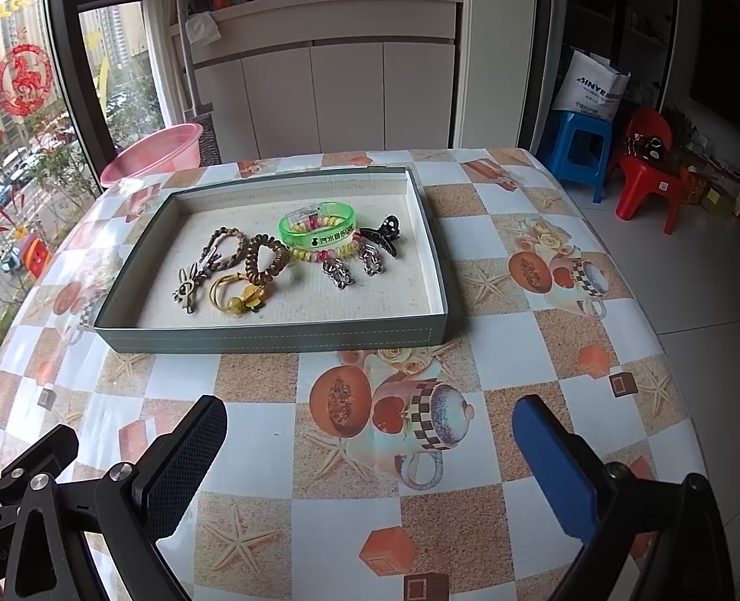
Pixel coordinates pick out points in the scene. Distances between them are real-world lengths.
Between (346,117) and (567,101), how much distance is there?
0.973 meters

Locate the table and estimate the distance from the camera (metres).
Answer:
(488, 268), 0.296 metres

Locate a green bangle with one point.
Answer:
(318, 226)

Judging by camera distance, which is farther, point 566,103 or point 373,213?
point 566,103

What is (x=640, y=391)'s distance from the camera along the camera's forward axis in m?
0.198

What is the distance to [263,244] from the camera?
29.8cm

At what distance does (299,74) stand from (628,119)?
161.8 cm

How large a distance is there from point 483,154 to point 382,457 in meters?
0.450

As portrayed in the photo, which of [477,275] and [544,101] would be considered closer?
[477,275]

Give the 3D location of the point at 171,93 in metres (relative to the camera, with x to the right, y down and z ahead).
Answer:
(-0.854, -0.897, 1.077)

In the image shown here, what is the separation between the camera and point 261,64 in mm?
1073

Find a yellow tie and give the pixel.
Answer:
(236, 303)

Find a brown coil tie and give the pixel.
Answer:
[266, 259]

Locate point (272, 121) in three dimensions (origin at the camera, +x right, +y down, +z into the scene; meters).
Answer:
(-0.424, -0.777, 1.287)

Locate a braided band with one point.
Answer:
[229,246]

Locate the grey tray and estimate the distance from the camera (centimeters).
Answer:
[273,336], 22.5 centimeters

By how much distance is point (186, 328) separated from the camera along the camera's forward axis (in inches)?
8.49

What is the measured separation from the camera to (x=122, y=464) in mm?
65

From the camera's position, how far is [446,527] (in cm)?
16.0

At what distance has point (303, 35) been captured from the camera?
99.4 centimetres

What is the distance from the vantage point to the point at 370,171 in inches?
13.97

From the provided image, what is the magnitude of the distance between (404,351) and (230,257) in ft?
0.628

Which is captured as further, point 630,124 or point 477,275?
point 630,124
